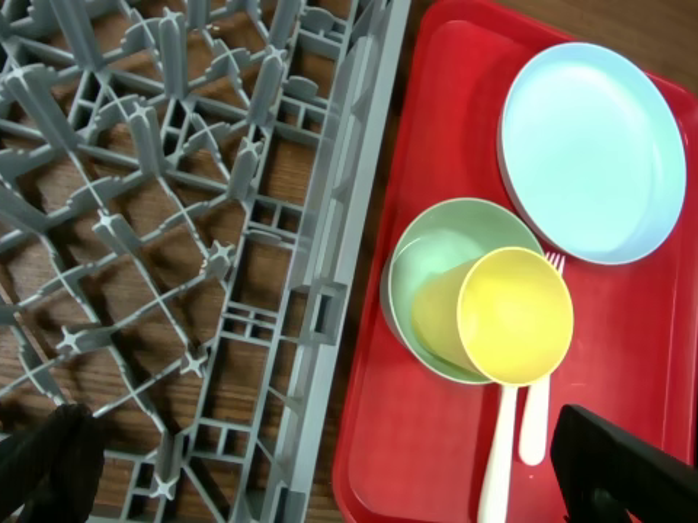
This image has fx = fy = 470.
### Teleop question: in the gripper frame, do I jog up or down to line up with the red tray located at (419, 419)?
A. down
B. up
A.

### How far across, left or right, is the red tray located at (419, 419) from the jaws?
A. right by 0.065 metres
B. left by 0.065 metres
A.

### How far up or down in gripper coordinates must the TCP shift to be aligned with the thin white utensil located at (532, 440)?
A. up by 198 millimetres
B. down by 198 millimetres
B.

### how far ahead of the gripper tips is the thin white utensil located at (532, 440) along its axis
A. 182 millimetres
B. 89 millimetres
A.

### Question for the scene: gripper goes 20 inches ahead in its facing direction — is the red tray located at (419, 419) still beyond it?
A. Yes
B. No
B.

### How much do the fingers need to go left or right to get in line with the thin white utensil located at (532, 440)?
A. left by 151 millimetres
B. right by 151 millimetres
B.

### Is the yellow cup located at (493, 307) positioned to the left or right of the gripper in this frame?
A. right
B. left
A.

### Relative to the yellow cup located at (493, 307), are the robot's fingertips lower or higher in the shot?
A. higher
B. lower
B.

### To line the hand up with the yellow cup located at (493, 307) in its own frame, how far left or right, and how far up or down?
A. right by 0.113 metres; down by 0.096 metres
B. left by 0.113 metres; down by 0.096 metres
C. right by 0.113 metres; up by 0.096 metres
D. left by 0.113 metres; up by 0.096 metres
A.

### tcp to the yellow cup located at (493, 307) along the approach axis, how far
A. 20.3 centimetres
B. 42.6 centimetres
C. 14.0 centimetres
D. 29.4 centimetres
A.

